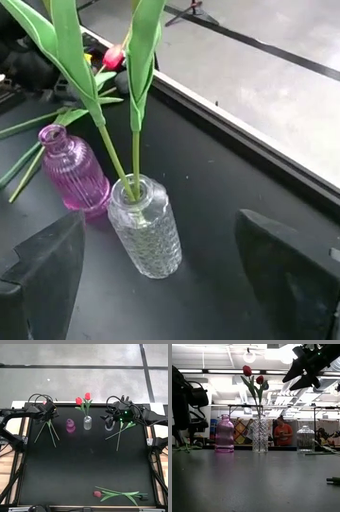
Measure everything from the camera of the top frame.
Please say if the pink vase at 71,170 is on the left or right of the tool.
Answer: Left.
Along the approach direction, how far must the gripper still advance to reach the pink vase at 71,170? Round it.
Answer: Around 22 centimetres.
